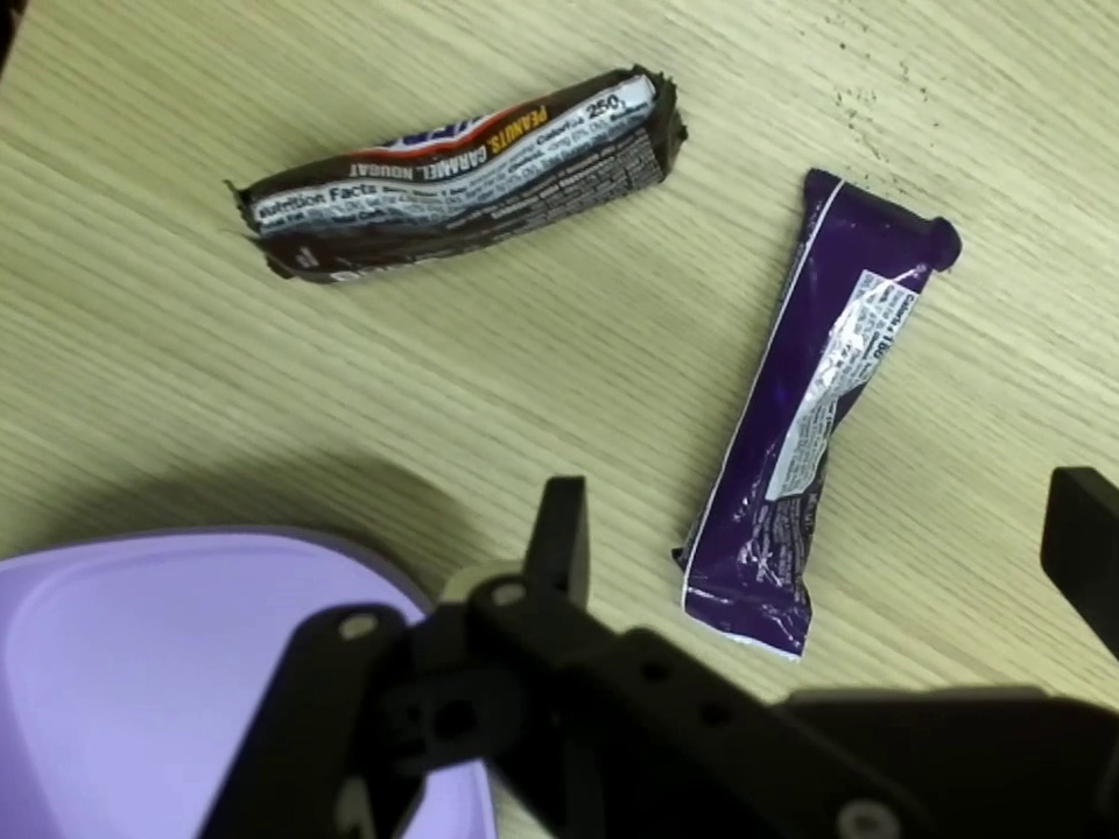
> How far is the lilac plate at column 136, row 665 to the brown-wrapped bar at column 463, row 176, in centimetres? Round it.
21 centimetres
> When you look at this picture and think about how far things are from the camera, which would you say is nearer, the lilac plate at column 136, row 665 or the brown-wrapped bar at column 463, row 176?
the brown-wrapped bar
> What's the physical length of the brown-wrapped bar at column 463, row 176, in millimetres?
121 millimetres
